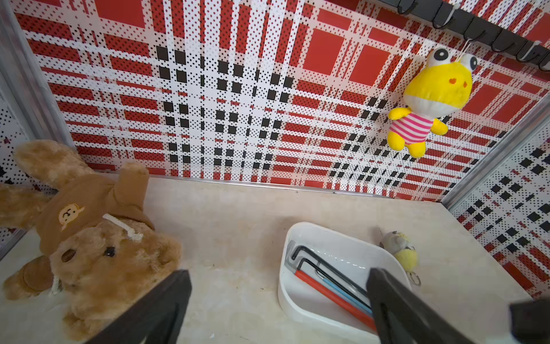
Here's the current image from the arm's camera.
Looking at the point at x=180, y=323 and the point at x=287, y=324, the one further back is the point at x=287, y=324.
The camera sees the point at x=50, y=56 at a depth of 339 mm.
The additional distance from the camera to the point at x=127, y=156, beyond the point at x=142, y=256, is 220 mm.
Along the camera's viewing axis, the point at x=188, y=120 is 456 mm out.
The point at x=142, y=256 lies at a distance from the point at x=180, y=323 of about 225 mm.
The camera is separated from the point at x=429, y=48 by 431 mm.
